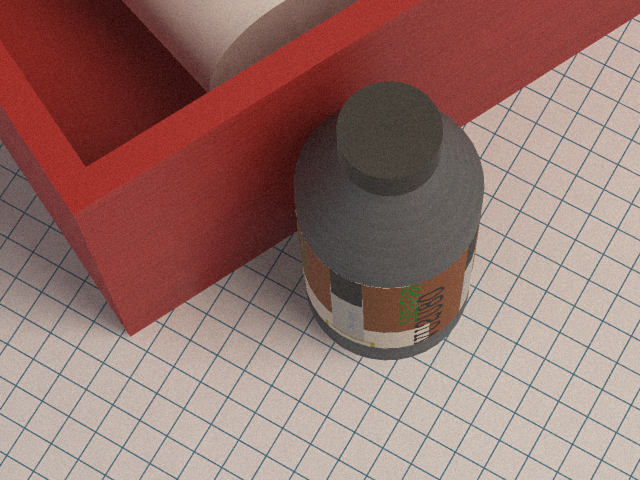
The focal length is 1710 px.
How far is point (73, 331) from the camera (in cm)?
60.3
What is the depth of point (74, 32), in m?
0.641
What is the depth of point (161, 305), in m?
0.594
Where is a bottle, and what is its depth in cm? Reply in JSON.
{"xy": [388, 221], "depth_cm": 49.7}
